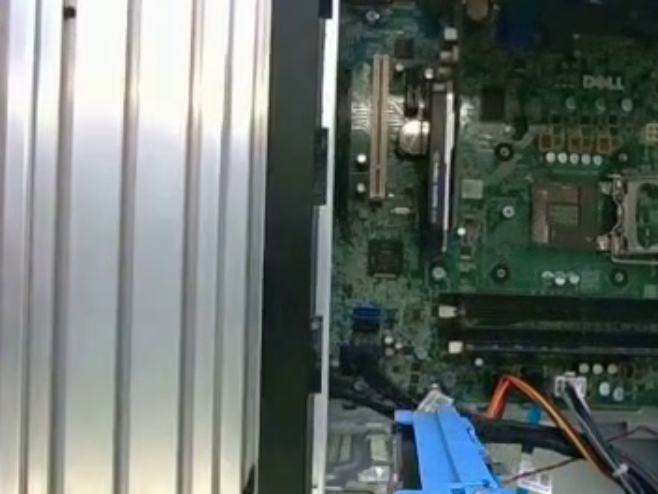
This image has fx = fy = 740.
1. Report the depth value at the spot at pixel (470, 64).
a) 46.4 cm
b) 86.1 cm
a)
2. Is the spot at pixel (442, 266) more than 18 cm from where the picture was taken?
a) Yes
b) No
a)
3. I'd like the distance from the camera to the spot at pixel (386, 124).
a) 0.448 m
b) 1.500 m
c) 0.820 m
a)
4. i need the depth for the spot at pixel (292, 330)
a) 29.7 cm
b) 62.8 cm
a)
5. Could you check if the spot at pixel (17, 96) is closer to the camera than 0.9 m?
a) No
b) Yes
b)
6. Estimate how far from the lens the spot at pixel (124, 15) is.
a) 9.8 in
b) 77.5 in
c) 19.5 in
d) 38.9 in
c)
